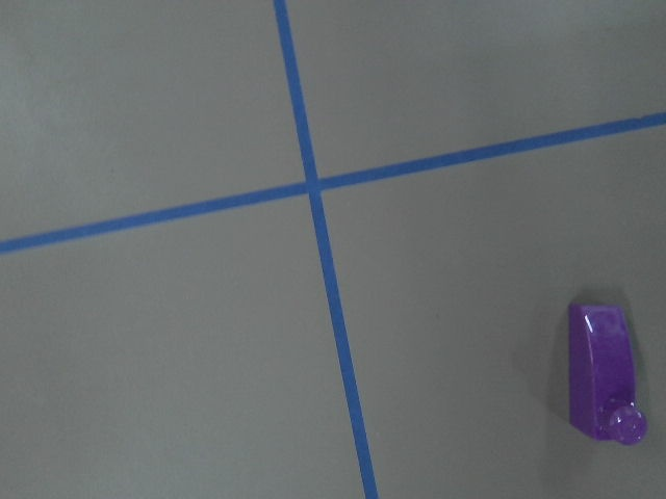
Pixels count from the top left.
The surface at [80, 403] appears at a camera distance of 0.390 m.
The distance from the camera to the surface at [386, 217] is 0.392 m.
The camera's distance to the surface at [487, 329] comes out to 0.388 m.
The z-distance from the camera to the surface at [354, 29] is 0.397 m.
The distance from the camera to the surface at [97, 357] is 0.391 m.
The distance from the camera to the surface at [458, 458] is 0.384 m.
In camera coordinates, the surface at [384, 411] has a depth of 0.386 m.
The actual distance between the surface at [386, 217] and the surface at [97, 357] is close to 0.260 m.
